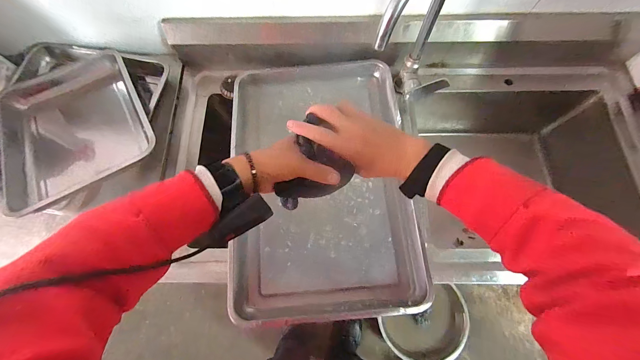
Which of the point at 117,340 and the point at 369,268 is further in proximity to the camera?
the point at 117,340

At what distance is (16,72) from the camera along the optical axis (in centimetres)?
70.6

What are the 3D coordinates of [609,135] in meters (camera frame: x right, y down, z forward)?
(0.742, -0.114, 0.695)

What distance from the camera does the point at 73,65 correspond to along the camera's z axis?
27.61 inches

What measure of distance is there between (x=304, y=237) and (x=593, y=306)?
1.517ft

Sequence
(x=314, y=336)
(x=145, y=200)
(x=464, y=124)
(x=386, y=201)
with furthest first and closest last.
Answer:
1. (x=314, y=336)
2. (x=464, y=124)
3. (x=386, y=201)
4. (x=145, y=200)

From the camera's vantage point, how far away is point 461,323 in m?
1.130

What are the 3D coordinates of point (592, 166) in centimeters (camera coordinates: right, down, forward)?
(75.1, -3.7, 74.6)

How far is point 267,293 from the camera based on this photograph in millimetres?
551

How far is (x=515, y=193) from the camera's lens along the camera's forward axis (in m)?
0.260

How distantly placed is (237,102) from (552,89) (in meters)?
0.895

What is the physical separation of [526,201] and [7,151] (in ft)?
2.965

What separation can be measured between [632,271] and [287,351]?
114.3cm

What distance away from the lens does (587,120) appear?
2.472 feet

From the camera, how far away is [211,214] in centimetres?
31.7

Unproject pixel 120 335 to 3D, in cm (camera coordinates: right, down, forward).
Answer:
(-88.7, 68.8, 120.1)

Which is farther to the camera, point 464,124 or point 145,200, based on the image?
point 464,124

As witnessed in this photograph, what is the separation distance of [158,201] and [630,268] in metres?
0.405

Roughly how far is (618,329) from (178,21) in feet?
2.825

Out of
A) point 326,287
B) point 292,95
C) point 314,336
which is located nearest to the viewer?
point 326,287

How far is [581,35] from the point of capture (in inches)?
32.01

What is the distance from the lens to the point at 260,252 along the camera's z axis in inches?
22.99

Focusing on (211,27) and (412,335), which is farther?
(412,335)
